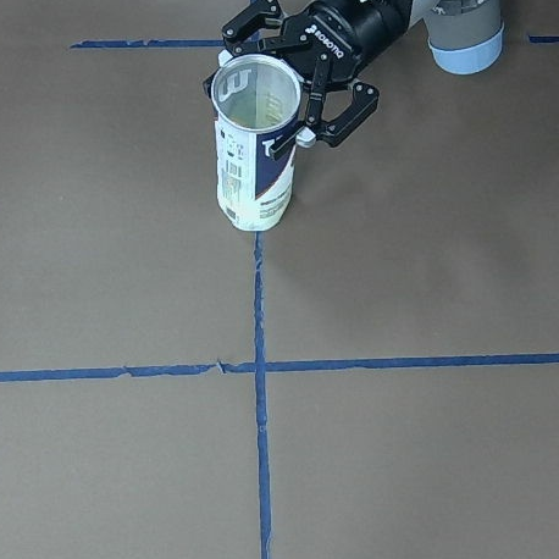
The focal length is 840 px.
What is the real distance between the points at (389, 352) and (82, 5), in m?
0.557
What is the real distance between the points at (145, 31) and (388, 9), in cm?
38.6
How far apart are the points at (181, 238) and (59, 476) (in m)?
0.265
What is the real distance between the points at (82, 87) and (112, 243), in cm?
20.2
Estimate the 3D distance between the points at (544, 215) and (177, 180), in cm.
40.2
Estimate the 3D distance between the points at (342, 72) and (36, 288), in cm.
38.0
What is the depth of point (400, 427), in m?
0.814
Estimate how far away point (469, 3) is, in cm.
80.6
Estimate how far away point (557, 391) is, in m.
0.841
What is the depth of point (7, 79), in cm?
96.0
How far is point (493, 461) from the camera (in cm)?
80.6
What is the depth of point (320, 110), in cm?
71.8
